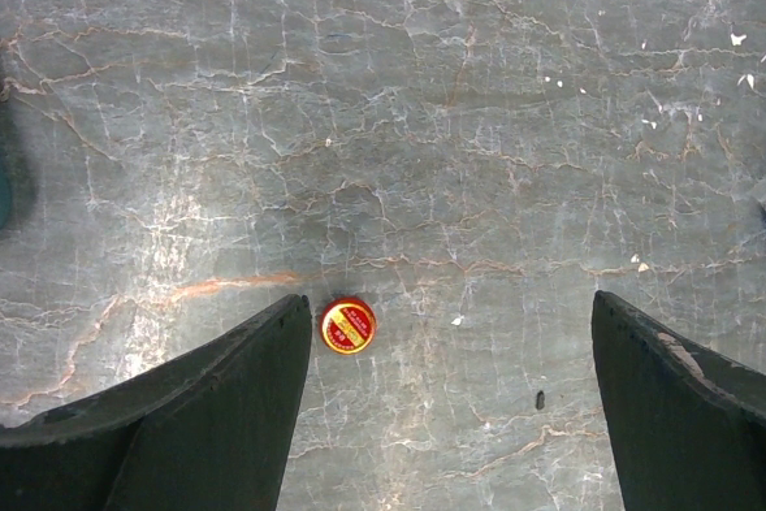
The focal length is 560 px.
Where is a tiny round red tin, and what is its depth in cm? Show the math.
Location: (349, 325)
Edges: (328, 345), (367, 305)
Apparent span = sqrt((367 - 328)**2 + (345 - 305)**2) = 56 px
Physical span ~ 2.5 cm
Distance from the camera = focal length * physical span / apparent span = 560 * 2.5 / 56 = 25.0 cm
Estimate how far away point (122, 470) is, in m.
0.065
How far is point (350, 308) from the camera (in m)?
0.258
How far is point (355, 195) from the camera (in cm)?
26.3
